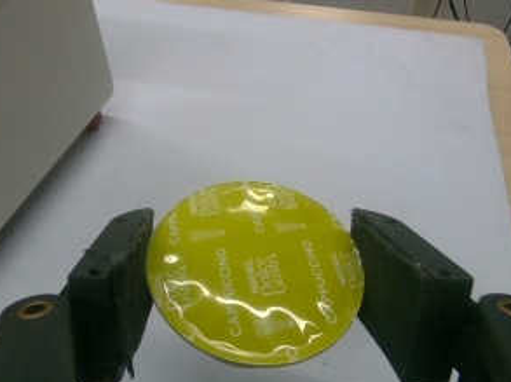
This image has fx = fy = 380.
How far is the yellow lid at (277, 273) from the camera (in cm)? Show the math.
True size ≈ 5.1 cm
Edges: (147, 273), (361, 273)
Size in pixels = 361 − 147 = 214 px
Distance = focal length × true size ÷ size in pixels = 380 × 5.1 ÷ 214 = 9.1 cm
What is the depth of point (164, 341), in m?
0.162
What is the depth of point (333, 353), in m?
0.158
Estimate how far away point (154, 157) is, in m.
0.237
